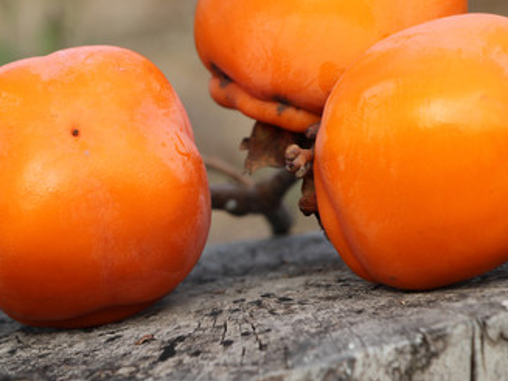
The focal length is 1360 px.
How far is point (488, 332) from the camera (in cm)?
31.4
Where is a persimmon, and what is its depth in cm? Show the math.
Pixel: (75, 187)
Edges: (44, 56), (106, 321)
Size in pixels = √((106 - 44)² + (321 - 56)²) = 272 px
Real size ≈ 7.0 cm
Distance = focal length × real size / size in pixels = 1360 × 7.0 / 272 = 35.0 cm
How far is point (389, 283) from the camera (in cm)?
34.8
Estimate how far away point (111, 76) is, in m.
0.361
